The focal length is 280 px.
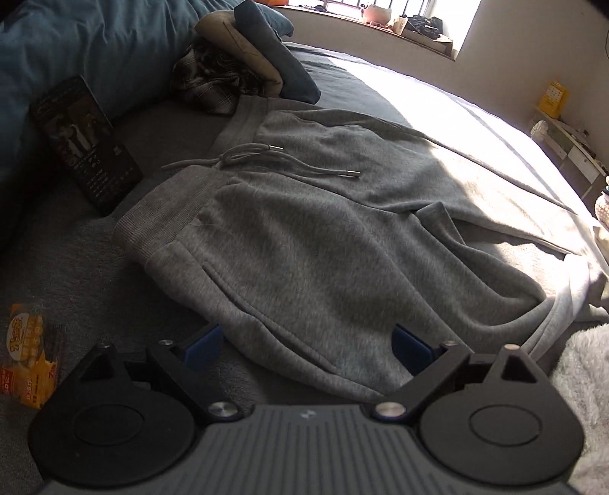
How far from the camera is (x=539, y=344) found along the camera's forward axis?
0.799 ft

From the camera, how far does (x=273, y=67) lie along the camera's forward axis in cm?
39.2

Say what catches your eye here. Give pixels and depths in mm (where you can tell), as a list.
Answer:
- grey sweatpants [324,236]: 259 mm
- ribbed waistband [168,213]: 221 mm
- grey bedsheet [438,103]: 742 mm
- blue duvet [95,42]
- drawstring [304,166]: 324 mm

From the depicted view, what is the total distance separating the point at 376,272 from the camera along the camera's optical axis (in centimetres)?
24.7

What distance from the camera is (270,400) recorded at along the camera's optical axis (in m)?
0.179

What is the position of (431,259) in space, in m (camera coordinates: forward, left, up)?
(0.277, -0.129, -0.001)

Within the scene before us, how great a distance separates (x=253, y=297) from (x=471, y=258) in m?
0.245

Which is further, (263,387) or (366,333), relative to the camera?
(366,333)

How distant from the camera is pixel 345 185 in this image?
1.067ft

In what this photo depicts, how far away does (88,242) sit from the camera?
8.59 inches

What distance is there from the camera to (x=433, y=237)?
0.948 feet

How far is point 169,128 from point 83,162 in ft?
0.511

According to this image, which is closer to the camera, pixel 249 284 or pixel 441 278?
pixel 249 284

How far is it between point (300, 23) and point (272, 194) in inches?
68.07

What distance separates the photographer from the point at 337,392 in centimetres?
18.4

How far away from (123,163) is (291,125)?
23.7 cm

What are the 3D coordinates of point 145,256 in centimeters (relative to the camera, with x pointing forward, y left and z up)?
(19.4, 12.5, 0.2)

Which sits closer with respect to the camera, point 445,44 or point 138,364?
point 138,364
